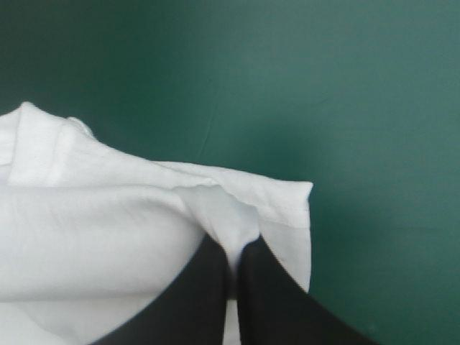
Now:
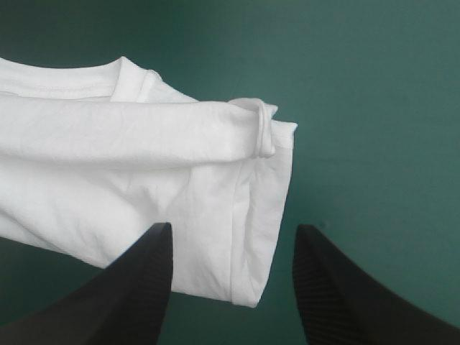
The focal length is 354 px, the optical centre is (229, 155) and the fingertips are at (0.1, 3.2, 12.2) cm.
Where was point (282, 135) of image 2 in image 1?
[288, 206]
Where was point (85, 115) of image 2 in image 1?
out of view
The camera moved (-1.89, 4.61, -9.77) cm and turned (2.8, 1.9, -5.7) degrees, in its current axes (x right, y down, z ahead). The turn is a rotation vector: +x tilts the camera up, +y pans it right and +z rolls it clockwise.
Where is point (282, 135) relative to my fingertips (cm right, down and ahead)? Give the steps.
Match in image 1: (288, 206)
Lens distortion: small
Corrected for the turn = (288, 206) rotated by (-2.8, -1.9, 5.7) degrees = (270, 229)
Shift in y = 229 − 135 = 94 px
Pixels from centre = 229 − 155 = 74 px
Depth = (focal length × move down − pixels from centre × move ahead) ÷ shift = (354 × 4.61 − 74 × (-9.77)) ÷ 94 = (1631.94 − (-722.98)) ÷ 94 = 2354.92 ÷ 94 = 25.1 cm
Right of the camera = (x − centre x) × depth ÷ focal length = (282 − 229) × 25.1 ÷ 354 = 3.8 cm
Down from the camera = (y − centre y) × depth ÷ focal length = (135 − 155) × 25.1 ÷ 354 = -1.4 cm
Offset = (right, down, depth) − fingertips = (3.8, -1.4, 25.1) − (0.1, 3.2, 12.2) = (3.7, -4.6, 12.9) cm
Between the fingers? no
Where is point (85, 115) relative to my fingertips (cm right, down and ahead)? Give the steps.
Match in image 1: out of view, so can't triangulate
Depth by eye ≈ 24.9 cm
Right of the camera = (x − centre x) × depth ÷ focal length = (85 − 229) × 24.9 ÷ 354 = -10.1 cm
Down from the camera = (y − centre y) × depth ÷ focal length = (115 − 155) × 24.9 ÷ 354 = -2.8 cm
Offset = (right, down, depth) − fingertips = (-10.1, -2.8, 24.9) − (0.1, 3.2, 12.2) = (-10.2, -6.0, 12.7) cm
Between the fingers? no
